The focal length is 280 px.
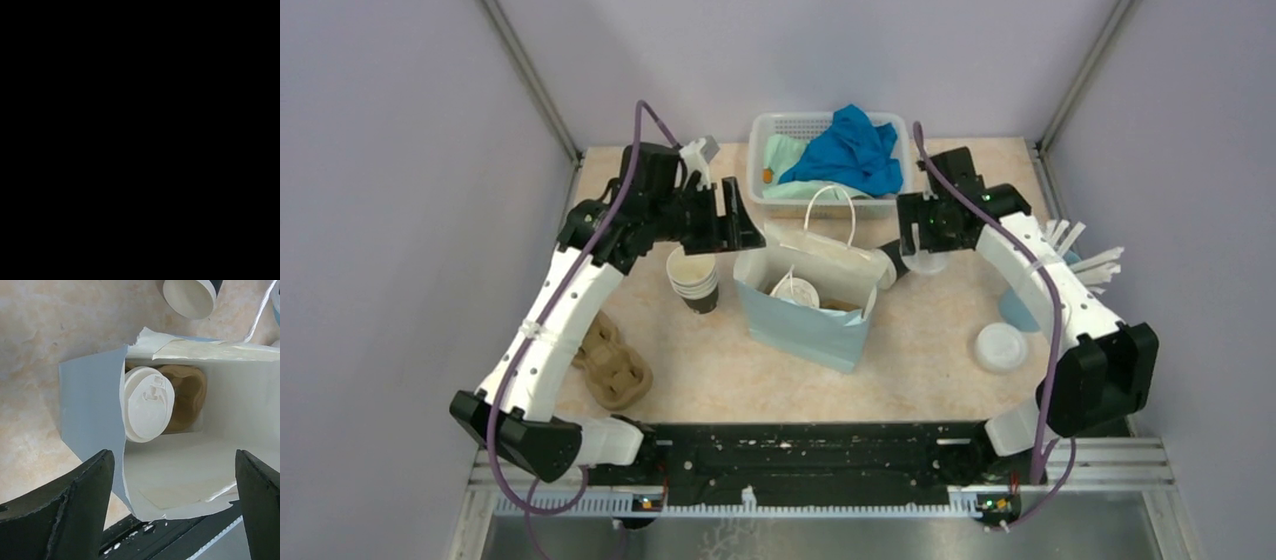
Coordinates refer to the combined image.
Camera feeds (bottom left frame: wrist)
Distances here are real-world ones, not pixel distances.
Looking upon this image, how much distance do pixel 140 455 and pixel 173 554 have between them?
25.1 centimetres

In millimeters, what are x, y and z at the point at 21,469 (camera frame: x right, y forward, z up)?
(-159, 402, -68)

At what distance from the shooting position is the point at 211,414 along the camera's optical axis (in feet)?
1.426

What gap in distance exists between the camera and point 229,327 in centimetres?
52.9

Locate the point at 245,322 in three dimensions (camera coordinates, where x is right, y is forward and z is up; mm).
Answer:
(214, 546, 199)

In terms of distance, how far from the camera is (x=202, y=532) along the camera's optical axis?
543 mm

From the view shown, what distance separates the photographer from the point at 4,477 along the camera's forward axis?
1.294 ft

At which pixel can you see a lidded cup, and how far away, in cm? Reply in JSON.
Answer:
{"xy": [149, 402], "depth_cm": 32.9}

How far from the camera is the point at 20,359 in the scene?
15.26 inches

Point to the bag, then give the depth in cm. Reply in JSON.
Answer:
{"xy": [276, 399], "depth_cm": 31.0}

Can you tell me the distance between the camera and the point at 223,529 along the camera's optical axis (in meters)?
0.566

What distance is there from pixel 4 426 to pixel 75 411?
0.126 m

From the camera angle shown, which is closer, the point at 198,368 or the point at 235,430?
the point at 235,430

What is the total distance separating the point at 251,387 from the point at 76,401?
0.216 m

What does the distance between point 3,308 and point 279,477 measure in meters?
0.391

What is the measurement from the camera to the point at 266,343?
0.577 m

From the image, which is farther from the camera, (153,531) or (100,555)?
(153,531)

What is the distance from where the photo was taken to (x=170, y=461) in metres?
0.353

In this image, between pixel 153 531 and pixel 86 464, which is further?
pixel 153 531
